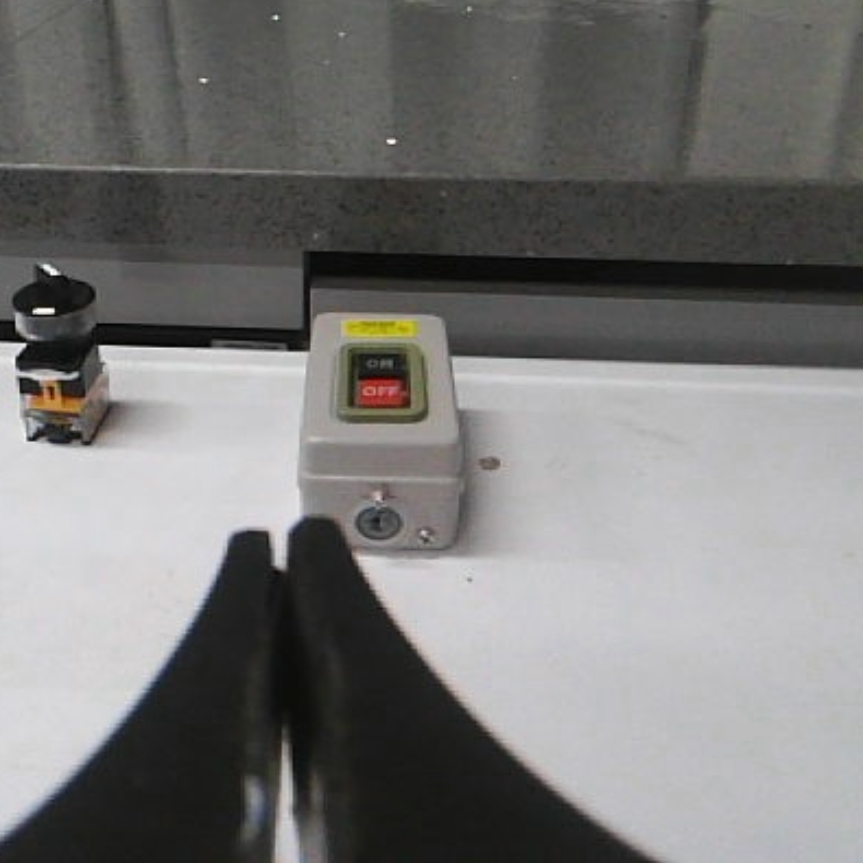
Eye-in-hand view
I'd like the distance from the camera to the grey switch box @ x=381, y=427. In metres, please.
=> 0.384 metres
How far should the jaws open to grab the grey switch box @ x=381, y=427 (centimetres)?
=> 5.6 centimetres
